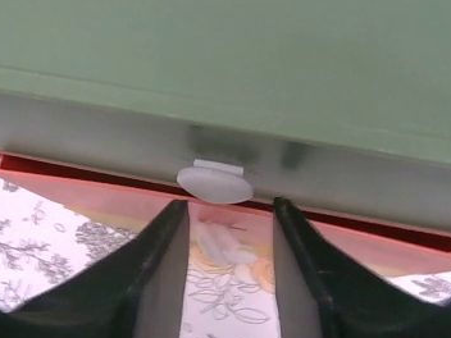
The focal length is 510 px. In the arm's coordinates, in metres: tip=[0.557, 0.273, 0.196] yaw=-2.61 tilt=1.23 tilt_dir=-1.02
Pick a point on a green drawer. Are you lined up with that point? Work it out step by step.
Green drawer: pixel (386, 22)
Where the gripper would land, going straight down: (230, 211)
Error right in the picture ≈ 0.039 m
Error up in the picture ≈ 0.034 m
Picture right, in the arm's axes = (cos(yaw), sin(yaw)) = (cos(-2.61), sin(-2.61)) = (-0.862, -0.507)
Picture up, in the arm's axes = (-sin(yaw), cos(yaw)) = (0.507, -0.862)
Move = error right * picture right + error up * picture up = 0.039 * (-0.862, -0.507) + 0.034 * (0.507, -0.862) = (-0.016, -0.049) m
Target = tip + move = (0.557, 0.273) + (-0.016, -0.049) = (0.541, 0.224) m
Length of the move = sqrt((-0.016)^2 + (-0.049)^2) = 0.052 m
Lined up (within 0.02 m)? 0.052 >= 0.02, so no
